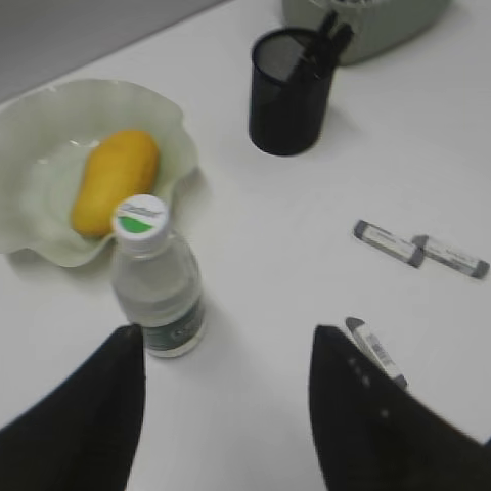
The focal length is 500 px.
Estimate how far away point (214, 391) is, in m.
0.389
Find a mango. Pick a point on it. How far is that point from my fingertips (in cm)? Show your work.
Where the fingertips would meet: at (227, 375), depth: about 12.0 cm
Mango: at (121, 166), depth: about 45.0 cm
Forward = object depth - fingertip depth = 45.0 - 12.0 = 33.0 cm
Right of the fingertips: about -8.7 cm
Down from the fingertips: about -9.0 cm
Distance = sqrt(forward^2 + right^2 + down^2) = sqrt(33.0^2 + (-8.7)^2 + (-9.0)^2) = 35.3 cm
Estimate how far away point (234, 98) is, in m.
0.572
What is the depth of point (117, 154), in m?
0.456
